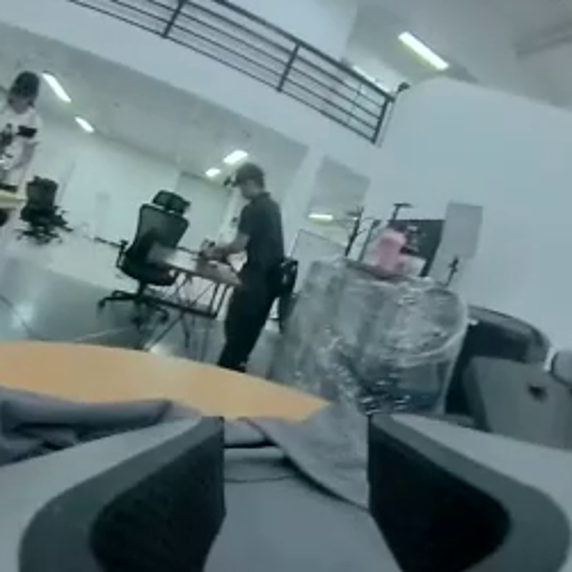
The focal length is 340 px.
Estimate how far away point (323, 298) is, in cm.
138.8
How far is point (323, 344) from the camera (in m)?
1.27
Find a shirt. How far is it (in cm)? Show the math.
Position in the image: (261, 220)
Endpoints: (257, 198), (265, 275)
Apparent span = sqrt((265 - 257)**2 + (275 - 198)**2) = 77 px
Actual span ~ 52.8 cm
Depth = focal length * actual span / apparent span = 340 * 52.8 / 77 = 233.1 cm
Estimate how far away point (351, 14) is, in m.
4.46
